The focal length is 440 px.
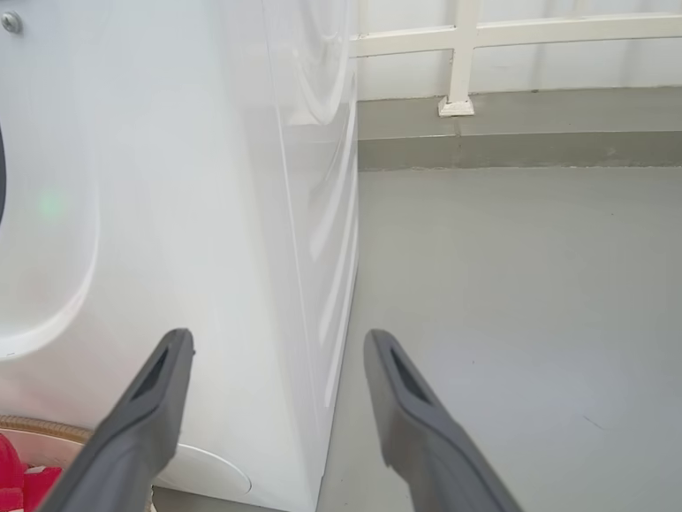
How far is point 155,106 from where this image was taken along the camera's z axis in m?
0.174

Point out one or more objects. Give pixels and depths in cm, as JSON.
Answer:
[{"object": "white railing", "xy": [468, 34], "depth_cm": 101.0}]

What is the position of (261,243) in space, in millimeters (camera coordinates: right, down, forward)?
(-39, -6, 211)

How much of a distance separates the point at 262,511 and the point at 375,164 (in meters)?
0.796

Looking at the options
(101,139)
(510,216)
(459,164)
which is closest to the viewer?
(101,139)

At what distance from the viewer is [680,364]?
588 mm

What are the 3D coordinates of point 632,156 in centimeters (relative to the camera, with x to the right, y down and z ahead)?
(57.7, -19.5, 99.2)

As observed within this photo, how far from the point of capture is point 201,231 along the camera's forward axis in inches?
8.21

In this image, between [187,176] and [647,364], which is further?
[647,364]

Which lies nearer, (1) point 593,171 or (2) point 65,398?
(2) point 65,398

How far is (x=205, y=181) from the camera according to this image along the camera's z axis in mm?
192

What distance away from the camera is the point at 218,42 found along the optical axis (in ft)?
0.527

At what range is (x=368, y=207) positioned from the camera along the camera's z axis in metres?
0.921

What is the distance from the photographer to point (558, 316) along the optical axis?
2.172ft

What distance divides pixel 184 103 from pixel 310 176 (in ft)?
0.474

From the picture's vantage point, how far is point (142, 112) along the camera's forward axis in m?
0.176

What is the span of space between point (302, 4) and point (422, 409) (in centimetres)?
26.3

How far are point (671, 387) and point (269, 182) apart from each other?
0.581 meters
